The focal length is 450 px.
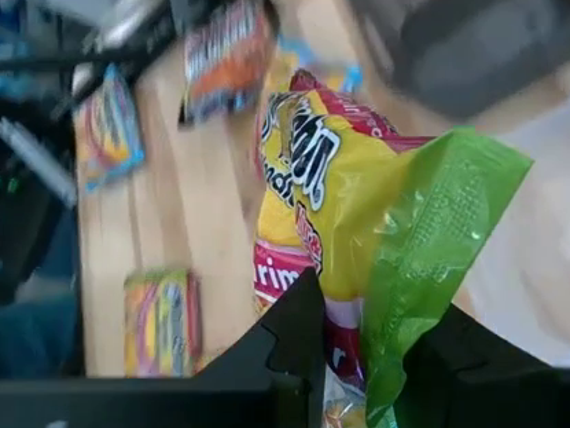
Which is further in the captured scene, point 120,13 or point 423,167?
point 120,13

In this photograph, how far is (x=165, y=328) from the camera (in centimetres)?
46.7

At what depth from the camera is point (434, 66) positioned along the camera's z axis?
36.3 centimetres

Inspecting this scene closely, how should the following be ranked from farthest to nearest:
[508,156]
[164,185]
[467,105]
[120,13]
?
1. [120,13]
2. [164,185]
3. [467,105]
4. [508,156]

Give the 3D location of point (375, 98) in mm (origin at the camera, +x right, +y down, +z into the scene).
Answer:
(82, -103, 395)

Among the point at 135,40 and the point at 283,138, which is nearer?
the point at 283,138

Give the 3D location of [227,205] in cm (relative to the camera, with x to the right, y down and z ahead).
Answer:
(-6.2, -0.9, 49.2)

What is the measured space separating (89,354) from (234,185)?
0.321 meters

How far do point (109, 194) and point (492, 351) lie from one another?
2.147 feet

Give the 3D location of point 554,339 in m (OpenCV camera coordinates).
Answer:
(0.171, 0.080, 0.274)

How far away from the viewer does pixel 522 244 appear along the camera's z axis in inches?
11.63

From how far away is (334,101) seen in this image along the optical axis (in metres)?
0.115

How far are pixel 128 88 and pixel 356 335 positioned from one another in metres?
0.659

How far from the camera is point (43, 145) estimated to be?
2.342 ft

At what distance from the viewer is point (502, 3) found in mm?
335

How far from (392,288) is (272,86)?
0.378 metres

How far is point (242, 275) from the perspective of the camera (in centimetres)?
45.8

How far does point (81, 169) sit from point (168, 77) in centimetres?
19.3

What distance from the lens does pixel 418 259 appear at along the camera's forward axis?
0.068 meters

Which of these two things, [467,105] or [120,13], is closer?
[467,105]

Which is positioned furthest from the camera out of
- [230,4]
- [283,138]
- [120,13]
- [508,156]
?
[120,13]

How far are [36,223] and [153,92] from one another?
91.8cm

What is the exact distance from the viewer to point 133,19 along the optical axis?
2.225ft
